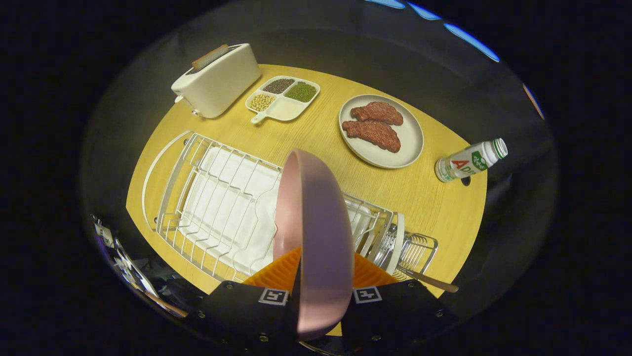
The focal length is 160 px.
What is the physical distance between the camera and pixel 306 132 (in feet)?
1.058

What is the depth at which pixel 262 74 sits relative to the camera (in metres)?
0.371

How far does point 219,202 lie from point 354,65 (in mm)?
522

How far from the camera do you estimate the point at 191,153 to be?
0.974ft

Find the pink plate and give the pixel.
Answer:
(316, 237)

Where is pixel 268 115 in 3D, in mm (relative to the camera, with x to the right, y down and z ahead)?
(-116, -176, 316)

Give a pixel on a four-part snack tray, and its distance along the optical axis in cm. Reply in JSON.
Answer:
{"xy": [283, 99], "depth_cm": 33.0}

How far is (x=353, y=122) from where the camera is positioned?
31.3 cm

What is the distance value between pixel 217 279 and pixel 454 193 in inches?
21.49

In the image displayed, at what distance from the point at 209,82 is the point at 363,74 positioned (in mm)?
402

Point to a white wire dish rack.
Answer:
(217, 202)

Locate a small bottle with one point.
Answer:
[470, 160]

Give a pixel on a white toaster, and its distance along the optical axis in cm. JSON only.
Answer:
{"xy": [217, 81], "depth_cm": 23.1}

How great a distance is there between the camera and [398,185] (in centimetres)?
30.0

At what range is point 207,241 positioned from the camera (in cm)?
25.1

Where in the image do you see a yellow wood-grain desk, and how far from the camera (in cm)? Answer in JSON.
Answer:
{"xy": [306, 133], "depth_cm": 32.1}

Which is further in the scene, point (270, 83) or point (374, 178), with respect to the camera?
point (270, 83)

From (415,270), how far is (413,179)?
228mm

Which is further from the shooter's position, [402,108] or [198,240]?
[402,108]

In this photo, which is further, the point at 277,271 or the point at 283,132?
the point at 283,132

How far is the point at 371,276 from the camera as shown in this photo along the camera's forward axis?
0.267 ft

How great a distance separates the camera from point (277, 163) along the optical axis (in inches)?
11.84

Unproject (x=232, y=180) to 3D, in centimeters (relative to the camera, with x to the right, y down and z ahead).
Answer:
(-17.4, -0.8, 28.4)
